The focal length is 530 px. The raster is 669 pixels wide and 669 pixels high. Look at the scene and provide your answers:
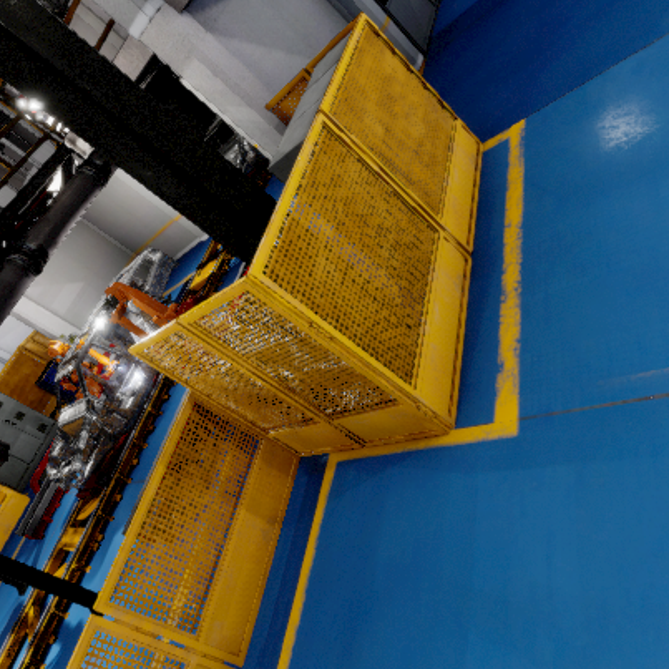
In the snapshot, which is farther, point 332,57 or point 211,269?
point 211,269

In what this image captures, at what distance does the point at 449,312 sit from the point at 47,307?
44.1 ft

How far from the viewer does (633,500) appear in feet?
11.2

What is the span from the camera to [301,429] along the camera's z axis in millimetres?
5356

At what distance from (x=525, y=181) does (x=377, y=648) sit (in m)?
4.56

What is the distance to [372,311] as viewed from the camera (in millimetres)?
4388

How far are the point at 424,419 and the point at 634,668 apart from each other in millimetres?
1995

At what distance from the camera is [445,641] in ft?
12.3

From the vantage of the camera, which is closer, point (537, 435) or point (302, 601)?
point (537, 435)

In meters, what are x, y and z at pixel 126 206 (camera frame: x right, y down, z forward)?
(-6.26, -3.86, 15.14)

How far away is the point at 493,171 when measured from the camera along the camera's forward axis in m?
6.29

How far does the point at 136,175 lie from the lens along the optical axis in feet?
12.6

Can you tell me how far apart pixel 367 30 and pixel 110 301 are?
5.75 m

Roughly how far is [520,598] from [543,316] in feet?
7.04

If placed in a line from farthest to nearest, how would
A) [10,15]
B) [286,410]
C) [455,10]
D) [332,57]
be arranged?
[455,10] → [332,57] → [286,410] → [10,15]

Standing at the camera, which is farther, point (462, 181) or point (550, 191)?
point (462, 181)

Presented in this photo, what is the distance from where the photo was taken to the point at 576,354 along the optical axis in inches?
165

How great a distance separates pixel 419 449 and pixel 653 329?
2.01 meters

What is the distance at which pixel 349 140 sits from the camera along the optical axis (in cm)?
480

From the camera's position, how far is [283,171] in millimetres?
5058

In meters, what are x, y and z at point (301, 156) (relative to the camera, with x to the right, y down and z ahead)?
(-0.29, -1.48, 4.26)

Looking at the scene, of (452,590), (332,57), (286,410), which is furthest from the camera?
(332,57)

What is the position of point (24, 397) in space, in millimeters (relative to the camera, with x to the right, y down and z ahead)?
(-9569, 1906, 15723)
